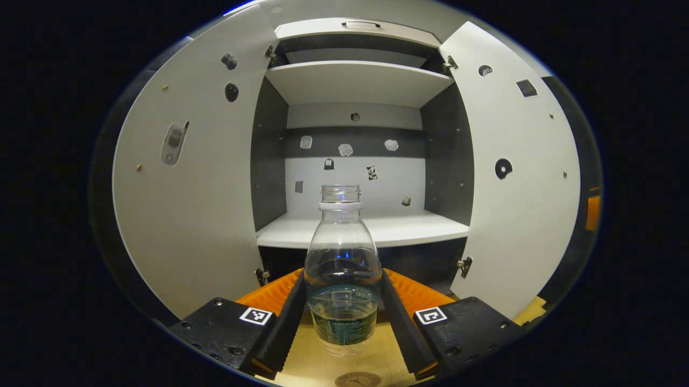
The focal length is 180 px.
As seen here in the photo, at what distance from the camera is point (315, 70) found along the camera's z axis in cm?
31.6

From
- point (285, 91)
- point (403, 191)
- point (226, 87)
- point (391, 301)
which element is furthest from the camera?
point (403, 191)

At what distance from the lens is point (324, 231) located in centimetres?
12.0

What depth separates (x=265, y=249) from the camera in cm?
33.0

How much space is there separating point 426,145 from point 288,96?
1.672ft

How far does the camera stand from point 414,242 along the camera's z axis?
29.8cm

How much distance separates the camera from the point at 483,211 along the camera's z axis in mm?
269

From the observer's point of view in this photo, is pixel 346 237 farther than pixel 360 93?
No

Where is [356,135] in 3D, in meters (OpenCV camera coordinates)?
(0.040, -0.230, 0.541)

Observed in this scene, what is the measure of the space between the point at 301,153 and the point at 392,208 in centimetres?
37.5

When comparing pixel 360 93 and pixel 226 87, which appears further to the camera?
pixel 360 93

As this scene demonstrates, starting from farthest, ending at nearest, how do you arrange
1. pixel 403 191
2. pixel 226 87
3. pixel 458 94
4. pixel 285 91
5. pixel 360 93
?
pixel 403 191
pixel 360 93
pixel 285 91
pixel 458 94
pixel 226 87

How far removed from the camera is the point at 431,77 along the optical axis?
0.311 m

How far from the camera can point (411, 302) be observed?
0.084 meters

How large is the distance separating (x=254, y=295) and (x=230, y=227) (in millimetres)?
170

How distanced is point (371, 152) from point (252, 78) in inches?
17.16

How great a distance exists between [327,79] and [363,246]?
0.482 metres

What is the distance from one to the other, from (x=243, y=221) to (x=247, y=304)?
213 mm

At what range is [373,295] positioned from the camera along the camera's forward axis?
0.359 feet

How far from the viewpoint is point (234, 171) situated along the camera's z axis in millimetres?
233

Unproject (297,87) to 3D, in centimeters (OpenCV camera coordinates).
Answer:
(-13.8, -36.7, 39.9)

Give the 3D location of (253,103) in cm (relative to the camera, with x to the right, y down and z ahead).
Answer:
(-17.7, -20.8, 25.7)
